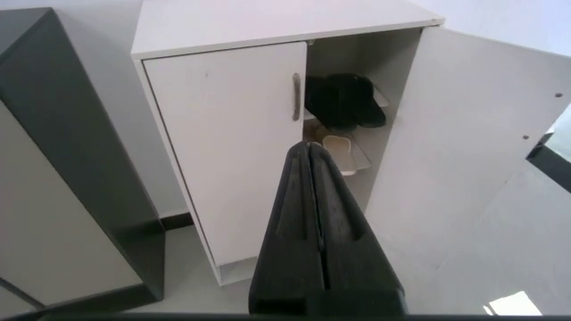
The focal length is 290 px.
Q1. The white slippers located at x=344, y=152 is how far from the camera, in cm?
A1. Roughly 76.9cm.

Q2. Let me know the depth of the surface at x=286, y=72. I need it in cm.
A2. Roughly 44.7cm.

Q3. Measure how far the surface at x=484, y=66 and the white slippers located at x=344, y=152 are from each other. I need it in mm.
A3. Just about 378mm.

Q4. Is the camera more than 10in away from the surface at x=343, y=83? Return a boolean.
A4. True

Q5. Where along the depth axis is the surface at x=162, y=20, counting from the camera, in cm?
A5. I'd say 45.8cm.

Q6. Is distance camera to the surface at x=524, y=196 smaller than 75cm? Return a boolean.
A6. False

